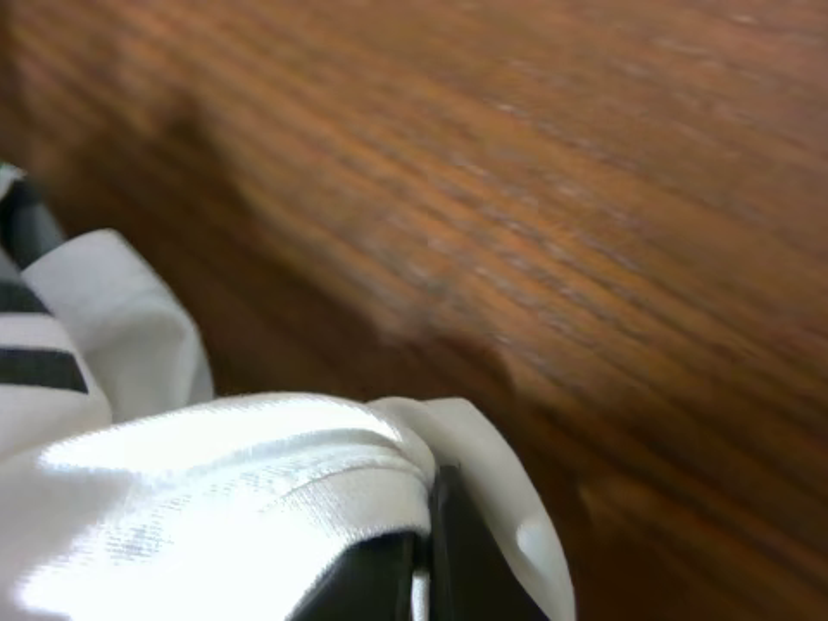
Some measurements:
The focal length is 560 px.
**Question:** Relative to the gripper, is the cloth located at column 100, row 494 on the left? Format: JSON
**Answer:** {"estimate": true}

